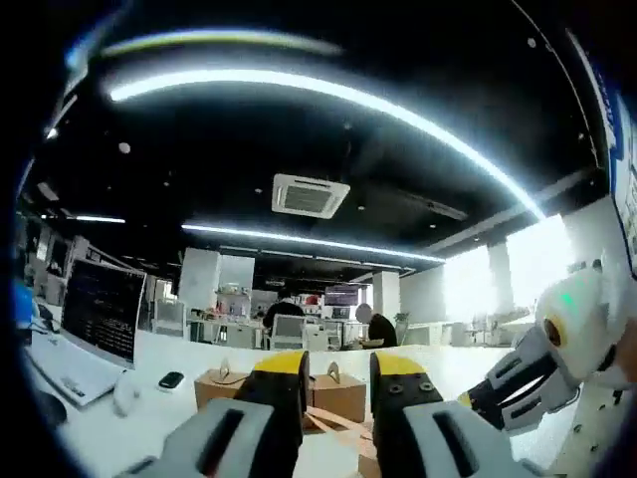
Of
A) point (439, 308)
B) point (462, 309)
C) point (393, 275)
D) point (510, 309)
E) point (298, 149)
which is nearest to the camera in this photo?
point (298, 149)

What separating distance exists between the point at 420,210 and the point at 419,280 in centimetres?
186.8

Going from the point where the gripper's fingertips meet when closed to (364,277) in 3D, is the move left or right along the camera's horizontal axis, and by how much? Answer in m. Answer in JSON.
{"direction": "right", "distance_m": 0.597}

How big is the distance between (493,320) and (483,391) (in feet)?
12.38

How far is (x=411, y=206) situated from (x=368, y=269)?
5.908 feet

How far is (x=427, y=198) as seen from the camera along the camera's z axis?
2412 mm

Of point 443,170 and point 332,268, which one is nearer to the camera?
point 443,170

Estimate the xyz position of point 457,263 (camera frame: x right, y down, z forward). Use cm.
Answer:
(233.4, 12.2, 349.3)

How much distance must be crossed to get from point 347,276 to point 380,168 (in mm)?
2349

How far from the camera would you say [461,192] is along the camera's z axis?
7.230ft

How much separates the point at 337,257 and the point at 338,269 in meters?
0.30

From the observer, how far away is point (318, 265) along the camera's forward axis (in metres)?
3.85

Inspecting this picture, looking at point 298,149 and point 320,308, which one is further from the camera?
point 320,308

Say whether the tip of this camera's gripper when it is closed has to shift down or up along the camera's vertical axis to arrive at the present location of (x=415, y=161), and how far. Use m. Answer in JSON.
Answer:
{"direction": "up", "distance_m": 1.038}

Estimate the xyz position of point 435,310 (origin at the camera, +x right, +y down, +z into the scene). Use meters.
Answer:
(1.939, 1.018, 3.602)

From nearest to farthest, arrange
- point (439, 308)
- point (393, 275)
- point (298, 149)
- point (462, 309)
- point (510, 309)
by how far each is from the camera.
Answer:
point (298, 149), point (510, 309), point (462, 309), point (439, 308), point (393, 275)

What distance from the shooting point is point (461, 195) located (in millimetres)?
2262

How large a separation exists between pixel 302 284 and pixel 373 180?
7.211 ft

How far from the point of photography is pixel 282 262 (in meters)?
3.63

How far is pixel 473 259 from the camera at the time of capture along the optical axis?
323.7cm

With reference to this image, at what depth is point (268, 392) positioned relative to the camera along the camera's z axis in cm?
6.4

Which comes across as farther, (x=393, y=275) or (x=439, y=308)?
(x=393, y=275)

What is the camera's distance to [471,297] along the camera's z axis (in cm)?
311.6

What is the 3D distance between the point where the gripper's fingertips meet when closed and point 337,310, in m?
3.44

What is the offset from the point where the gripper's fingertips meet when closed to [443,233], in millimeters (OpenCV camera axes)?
(1822, -441, 3026)

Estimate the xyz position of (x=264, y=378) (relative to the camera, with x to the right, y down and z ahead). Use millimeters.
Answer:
(-29, 50, 72)

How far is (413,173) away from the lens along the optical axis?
2.06 metres
